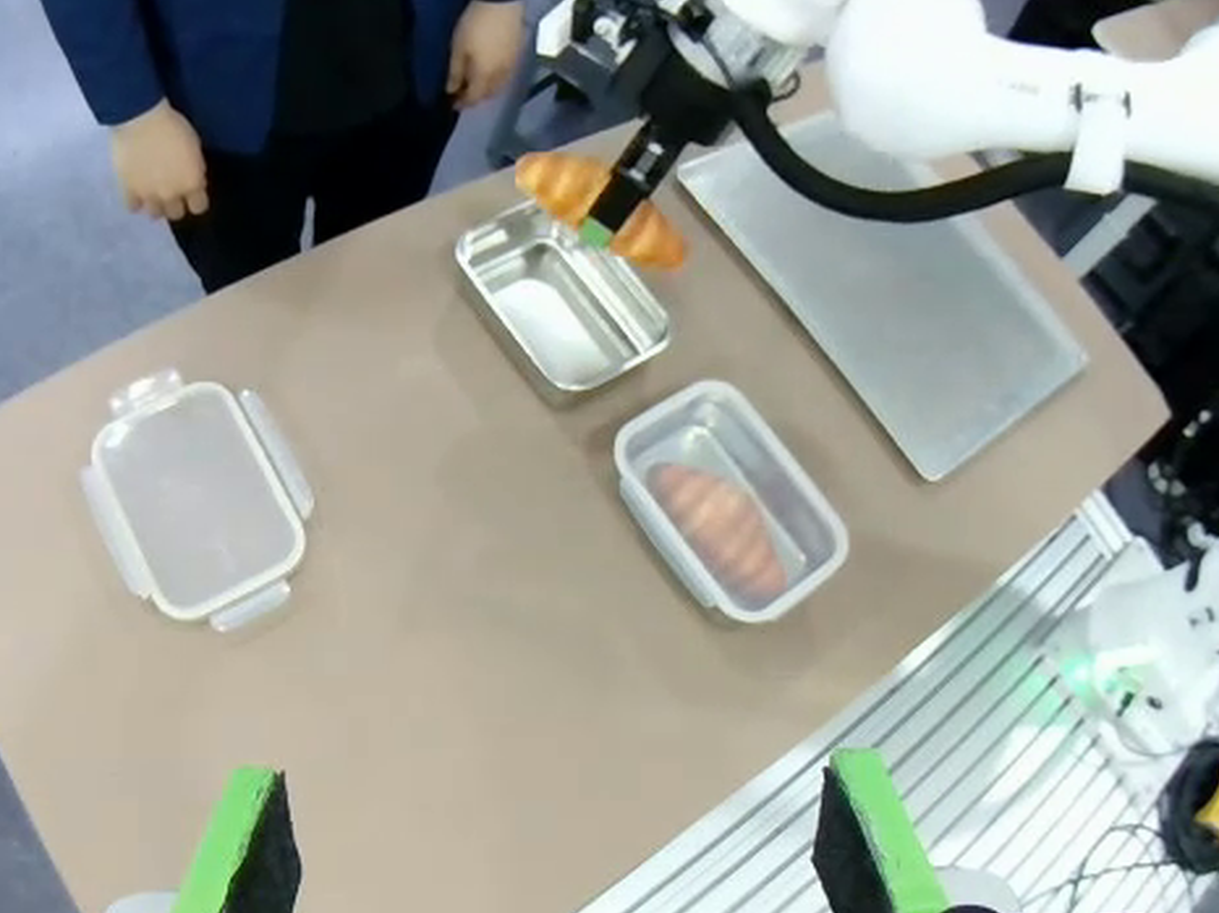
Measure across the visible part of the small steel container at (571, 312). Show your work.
Actual span ≈ 17.9 cm
Edge pixels: (501, 218), (618, 375)
Span in the image = √((618 − 501)² + (375 − 218)²) = 196 px
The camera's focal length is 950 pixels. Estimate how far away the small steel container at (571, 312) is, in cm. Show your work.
Distance = focal length × actual span ÷ span in the image = 950 × 17.9 ÷ 196 = 86.8 cm
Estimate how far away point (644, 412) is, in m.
0.824
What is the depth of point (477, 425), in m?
0.792
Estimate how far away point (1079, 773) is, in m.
0.923
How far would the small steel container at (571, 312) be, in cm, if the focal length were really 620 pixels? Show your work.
Distance = focal length × actual span ÷ span in the image = 620 × 17.9 ÷ 196 = 56.6 cm
